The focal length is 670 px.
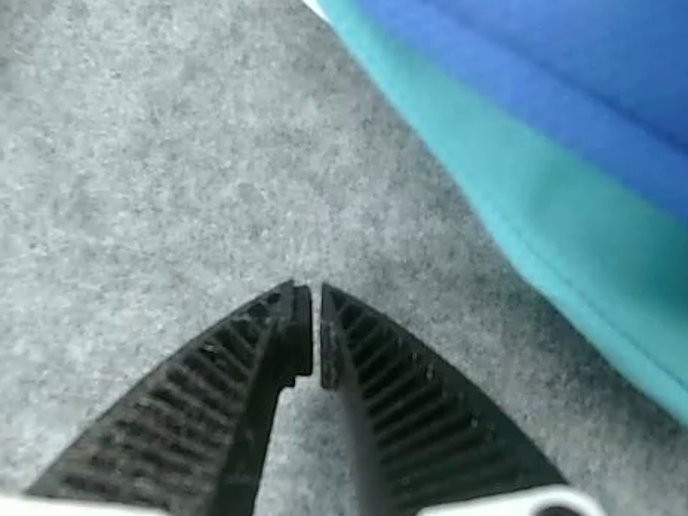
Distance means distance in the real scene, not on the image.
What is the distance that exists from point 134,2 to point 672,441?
139 mm

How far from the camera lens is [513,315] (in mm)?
135

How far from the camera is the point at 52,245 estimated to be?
0.440 ft

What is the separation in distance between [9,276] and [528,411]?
4.15 inches

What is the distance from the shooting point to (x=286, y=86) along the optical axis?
13.4cm

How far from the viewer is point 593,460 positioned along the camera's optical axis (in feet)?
0.443

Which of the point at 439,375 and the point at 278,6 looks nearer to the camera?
the point at 439,375

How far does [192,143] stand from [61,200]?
0.028 metres

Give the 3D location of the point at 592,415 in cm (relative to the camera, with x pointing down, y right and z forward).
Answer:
(3.1, 4.9, 13.5)

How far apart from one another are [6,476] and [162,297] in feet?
0.147

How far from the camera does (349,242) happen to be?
5.27 inches

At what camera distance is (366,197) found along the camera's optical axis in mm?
134

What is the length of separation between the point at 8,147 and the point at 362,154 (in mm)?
71

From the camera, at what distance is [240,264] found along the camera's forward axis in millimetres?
134

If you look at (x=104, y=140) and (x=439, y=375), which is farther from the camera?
(x=104, y=140)

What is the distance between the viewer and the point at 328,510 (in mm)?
134

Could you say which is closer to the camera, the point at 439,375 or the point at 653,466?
the point at 439,375

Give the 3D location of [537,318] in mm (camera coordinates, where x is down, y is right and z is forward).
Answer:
(12, 38, 135)

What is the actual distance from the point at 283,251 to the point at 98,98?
48 millimetres

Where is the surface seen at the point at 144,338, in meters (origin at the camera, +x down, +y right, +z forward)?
(0.016, -0.039, 0.134)

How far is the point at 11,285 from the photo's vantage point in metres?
0.134
